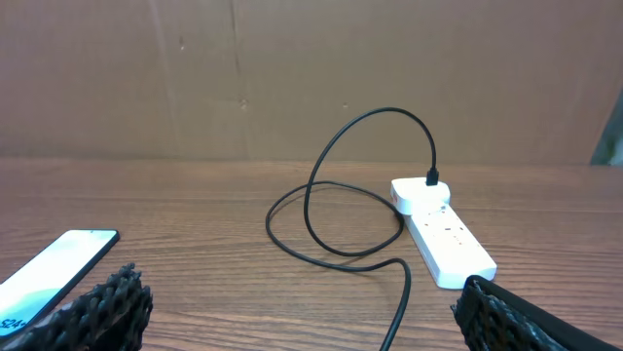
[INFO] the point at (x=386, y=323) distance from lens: 30 centimeters
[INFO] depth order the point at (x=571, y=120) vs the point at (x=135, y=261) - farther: the point at (x=571, y=120)
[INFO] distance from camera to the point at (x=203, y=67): 58 centimeters
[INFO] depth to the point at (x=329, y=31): 54 centimeters
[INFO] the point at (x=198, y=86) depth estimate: 60 centimeters
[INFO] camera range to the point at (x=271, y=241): 41 centimeters
